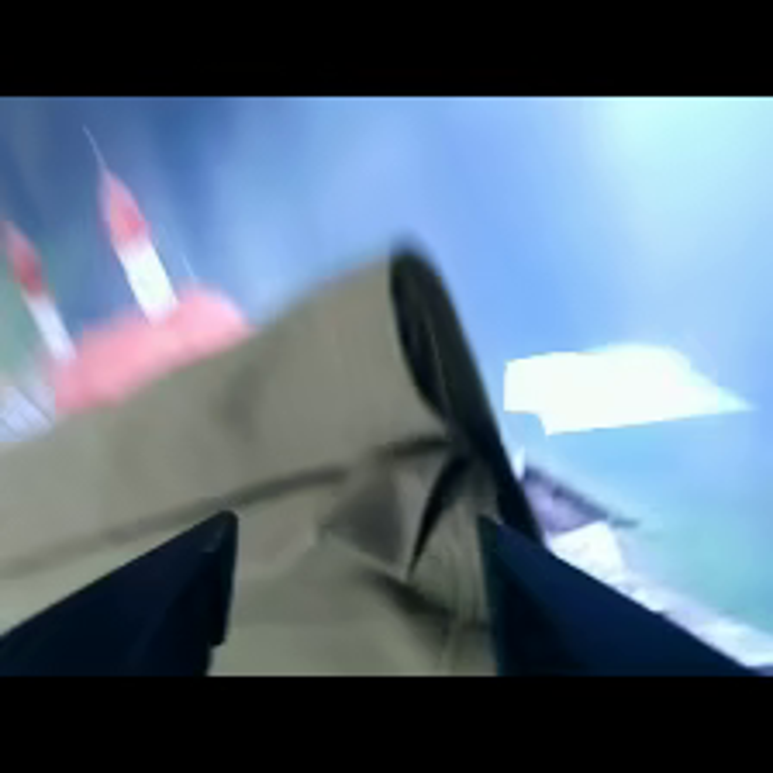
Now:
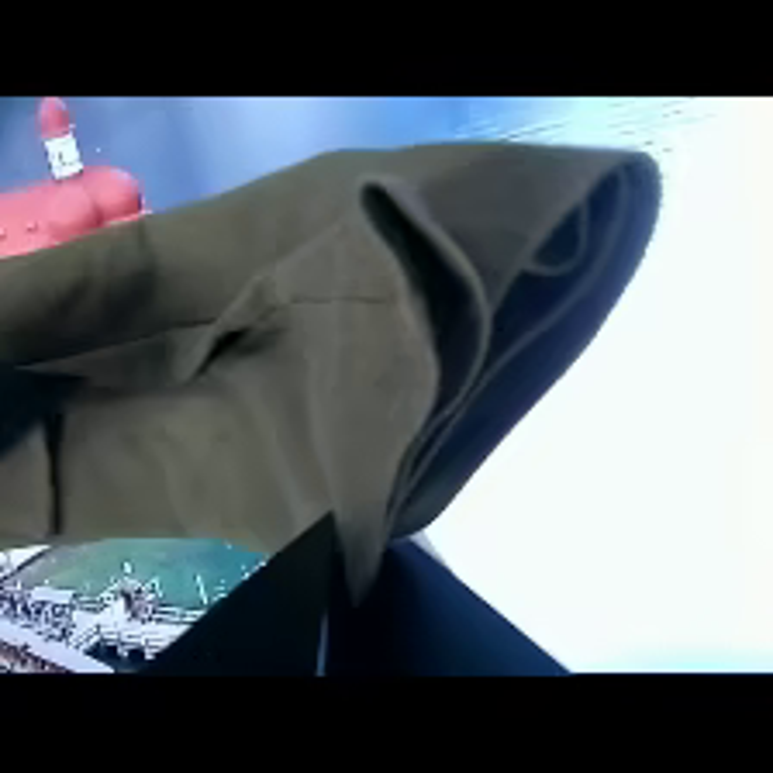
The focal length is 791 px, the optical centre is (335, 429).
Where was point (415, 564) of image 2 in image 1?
on the gripper
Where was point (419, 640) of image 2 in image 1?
on the gripper
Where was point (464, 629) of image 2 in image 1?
on the gripper
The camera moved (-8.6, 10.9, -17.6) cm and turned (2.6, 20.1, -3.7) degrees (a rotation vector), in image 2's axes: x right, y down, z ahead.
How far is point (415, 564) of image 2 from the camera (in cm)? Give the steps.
In image 1: it moves with the camera, so can't triangulate
Depth by eye ≈ 13.5 cm
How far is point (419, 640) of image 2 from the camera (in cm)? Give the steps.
In image 1: it moves with the camera, so can't triangulate
Depth by eye ≈ 10.9 cm
